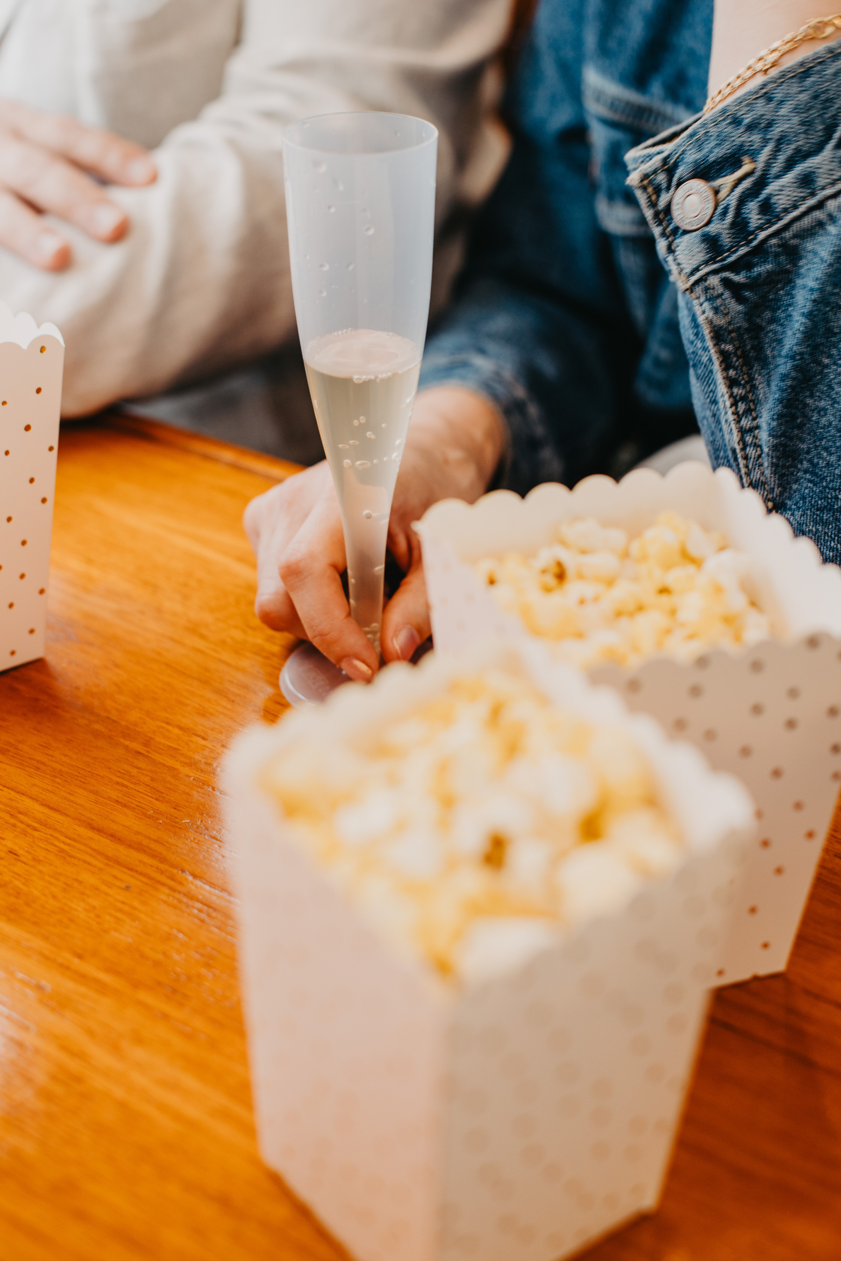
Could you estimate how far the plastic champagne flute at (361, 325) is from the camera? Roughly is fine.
18 inches
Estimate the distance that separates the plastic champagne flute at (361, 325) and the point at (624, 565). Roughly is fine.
5 inches
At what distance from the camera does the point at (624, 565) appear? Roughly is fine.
16 inches
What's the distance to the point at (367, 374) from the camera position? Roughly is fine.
18 inches
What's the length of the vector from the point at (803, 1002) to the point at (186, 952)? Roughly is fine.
7 inches
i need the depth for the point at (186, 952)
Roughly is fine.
16 inches
